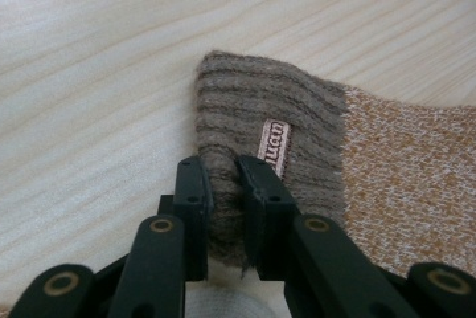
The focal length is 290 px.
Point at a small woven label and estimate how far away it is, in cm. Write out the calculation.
Position in the image: (277, 129)
Edges: (260, 145), (286, 150)
Apparent size = √((286 - 260)² + (150 - 145)²) = 26 px
Actual size ≈ 1.0 cm
Distance = focal length · actual size / apparent size = 290 · 1.0 / 26 = 11.2 cm
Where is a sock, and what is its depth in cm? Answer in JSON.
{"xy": [372, 157], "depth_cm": 14.0}
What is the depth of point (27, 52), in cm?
12.3
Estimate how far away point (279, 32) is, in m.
0.150
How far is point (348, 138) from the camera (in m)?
0.129
